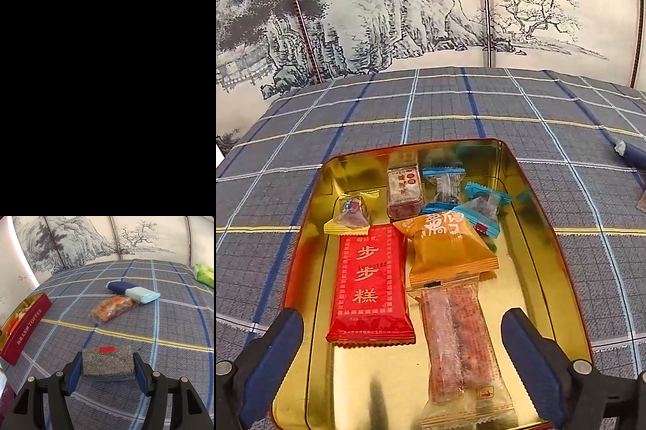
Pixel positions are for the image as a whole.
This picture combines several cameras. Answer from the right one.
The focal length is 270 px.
Query: Can you estimate how wide the red packet near (371, 285) actually is? [inches] Number only.
Result: 2.1
Query: Where along the depth axis is the gold tin near (536, 219), counting from the camera? [inches] Number only.
Result: 7.3
Query: Give me the range from the camera to the orange packet near (449, 246). [inches] Number only.
Result: 7.7
Query: How far back from the lens is the red packet near (371, 285)? [inches] Number only.
Result: 7.8
